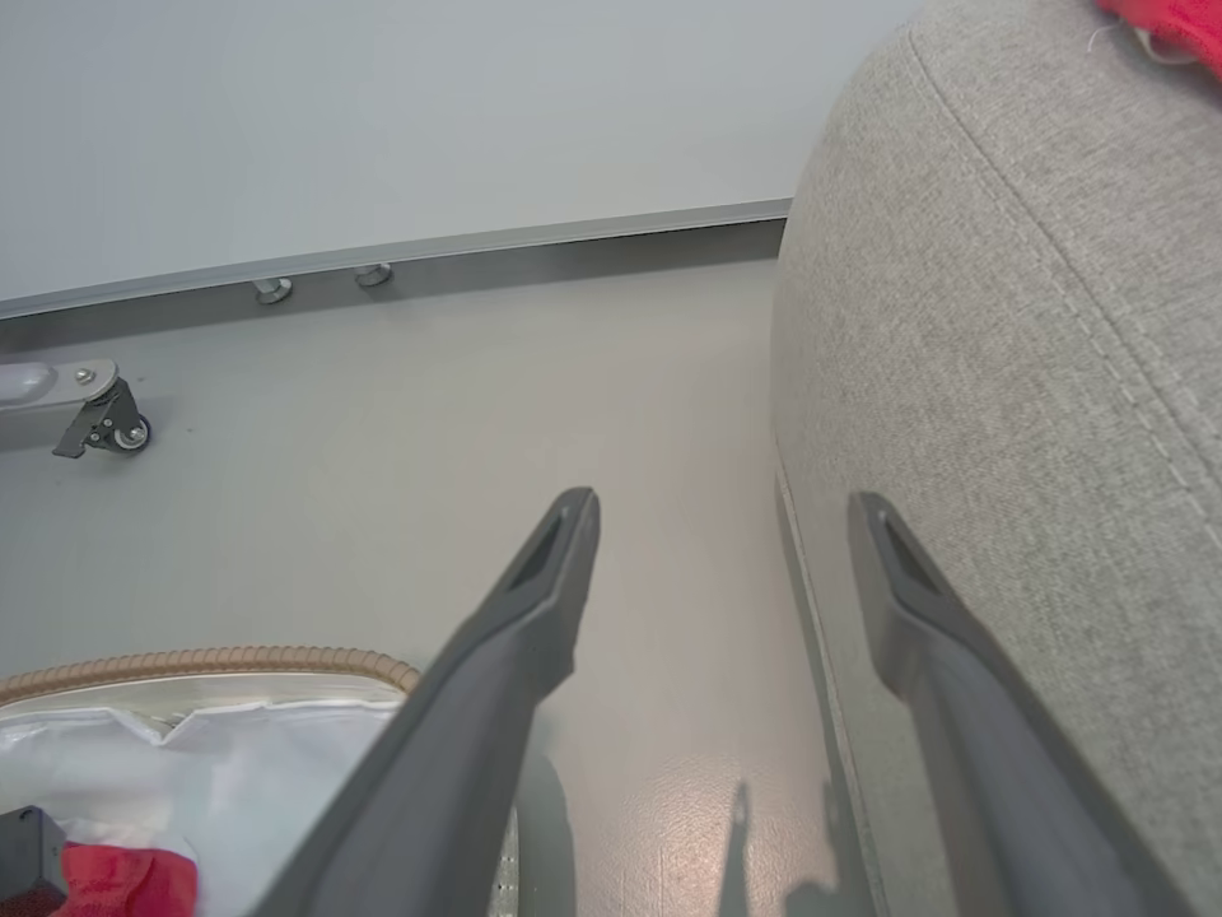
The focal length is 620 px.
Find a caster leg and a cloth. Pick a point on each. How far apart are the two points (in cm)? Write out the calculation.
Caster leg: pixel (273, 297), depth ≈ 66.2 cm
Cloth: pixel (125, 883), depth ≈ 28.4 cm
Difference across the image ≈ 42.1 cm
Depth difference = 66.2 - 28.4 = 37.8 cm
Total distance = √(difference across the image² + depth difference²) = √(42.1² + 37.8²) = 56.6 cm
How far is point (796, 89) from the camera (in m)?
0.498
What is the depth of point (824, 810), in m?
0.362
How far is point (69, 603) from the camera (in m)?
0.478
